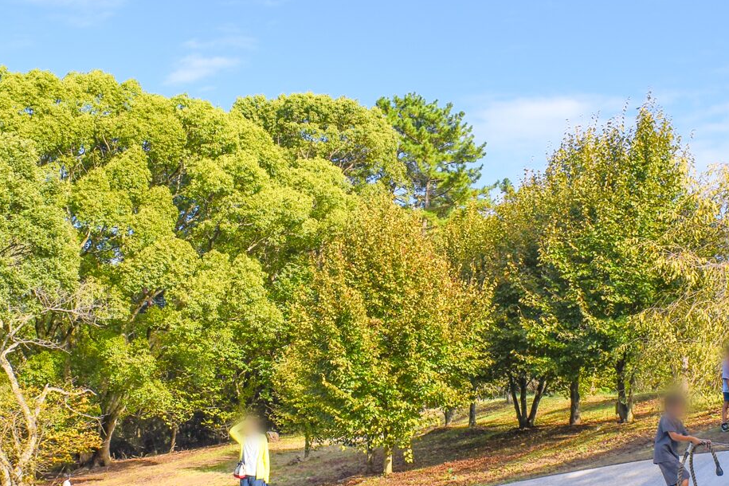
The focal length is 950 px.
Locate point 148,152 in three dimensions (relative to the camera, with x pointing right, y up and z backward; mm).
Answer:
(-6931, 2854, -31223)

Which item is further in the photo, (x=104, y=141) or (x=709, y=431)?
(x=104, y=141)

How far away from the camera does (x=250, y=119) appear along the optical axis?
41.5 meters

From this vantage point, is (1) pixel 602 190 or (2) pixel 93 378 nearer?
(1) pixel 602 190

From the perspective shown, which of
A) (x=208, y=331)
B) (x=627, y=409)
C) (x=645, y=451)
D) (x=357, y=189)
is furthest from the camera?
(x=357, y=189)

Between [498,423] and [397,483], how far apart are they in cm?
1295

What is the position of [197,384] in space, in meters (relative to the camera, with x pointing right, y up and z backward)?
(-5.57, -4.76, -31.78)

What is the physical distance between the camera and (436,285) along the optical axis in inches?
927

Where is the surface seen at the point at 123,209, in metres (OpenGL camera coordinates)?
(-7.14, 0.94, -28.71)

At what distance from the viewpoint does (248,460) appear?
1397 centimetres

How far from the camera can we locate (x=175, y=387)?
3214 centimetres

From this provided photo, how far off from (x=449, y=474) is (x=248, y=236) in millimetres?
12920

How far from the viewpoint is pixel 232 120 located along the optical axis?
33359mm

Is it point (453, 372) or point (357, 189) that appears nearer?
point (453, 372)

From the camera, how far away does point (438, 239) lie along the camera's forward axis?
1240 inches

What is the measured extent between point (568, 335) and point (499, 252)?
690 centimetres

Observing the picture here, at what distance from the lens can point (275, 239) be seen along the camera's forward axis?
106 ft

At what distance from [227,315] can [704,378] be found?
48.8 feet

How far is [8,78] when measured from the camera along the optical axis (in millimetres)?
29980

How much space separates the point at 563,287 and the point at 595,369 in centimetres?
224

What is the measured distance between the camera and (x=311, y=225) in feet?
108

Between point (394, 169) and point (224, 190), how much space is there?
16061 mm

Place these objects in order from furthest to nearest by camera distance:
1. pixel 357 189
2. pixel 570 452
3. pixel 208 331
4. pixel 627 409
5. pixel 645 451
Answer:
pixel 357 189
pixel 208 331
pixel 627 409
pixel 570 452
pixel 645 451
